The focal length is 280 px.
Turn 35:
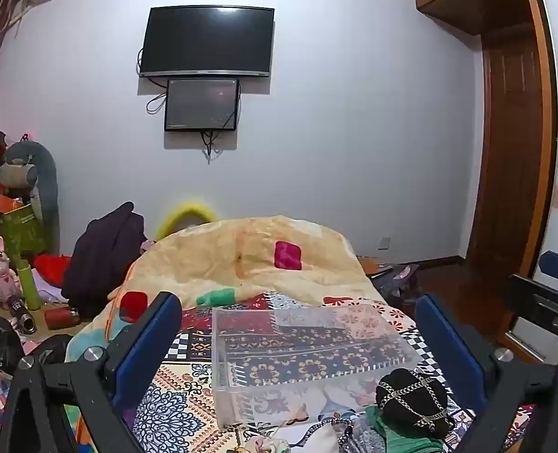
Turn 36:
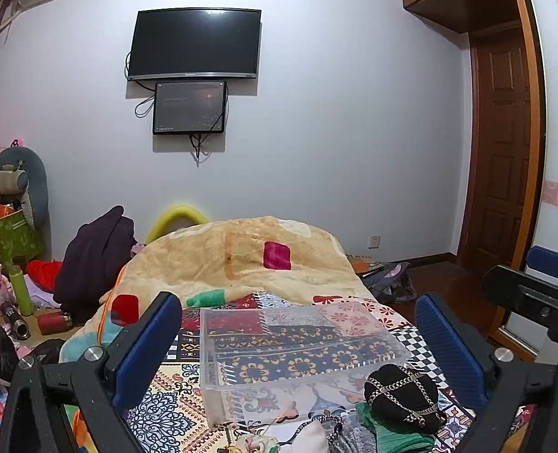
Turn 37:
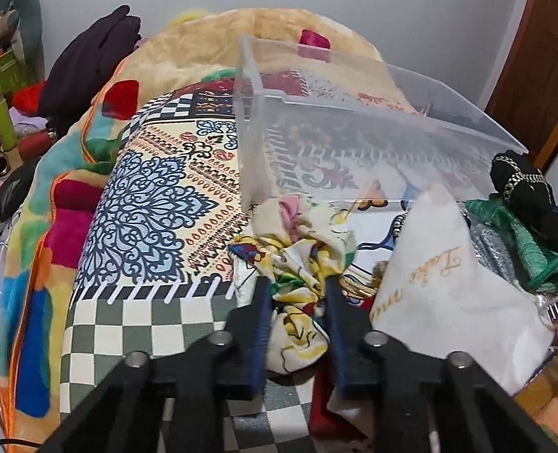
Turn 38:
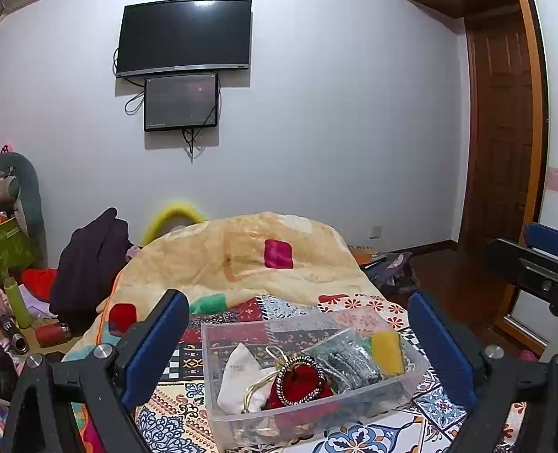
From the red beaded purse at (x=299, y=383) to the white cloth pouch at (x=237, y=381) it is seven centimetres.
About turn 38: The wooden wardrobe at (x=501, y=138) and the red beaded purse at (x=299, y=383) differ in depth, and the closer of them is the red beaded purse.
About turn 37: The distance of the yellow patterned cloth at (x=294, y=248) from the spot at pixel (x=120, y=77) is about fifty-nine centimetres.
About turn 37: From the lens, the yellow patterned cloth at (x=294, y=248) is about twelve centimetres away.
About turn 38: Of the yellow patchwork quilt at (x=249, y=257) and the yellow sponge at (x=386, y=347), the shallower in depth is the yellow sponge.
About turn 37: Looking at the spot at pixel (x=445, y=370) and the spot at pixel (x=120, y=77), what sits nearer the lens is the spot at pixel (x=445, y=370).
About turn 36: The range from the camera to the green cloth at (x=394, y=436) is twenty-one centimetres.
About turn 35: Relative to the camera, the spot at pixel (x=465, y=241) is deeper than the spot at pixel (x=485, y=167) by twenty-eight centimetres.
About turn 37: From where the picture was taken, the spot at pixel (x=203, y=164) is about twenty centimetres away.
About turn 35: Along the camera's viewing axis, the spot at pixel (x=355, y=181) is one hundred seventy-two centimetres out.
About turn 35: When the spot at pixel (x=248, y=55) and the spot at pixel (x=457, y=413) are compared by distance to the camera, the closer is the spot at pixel (x=457, y=413).
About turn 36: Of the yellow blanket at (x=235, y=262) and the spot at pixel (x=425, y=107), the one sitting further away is the spot at pixel (x=425, y=107).
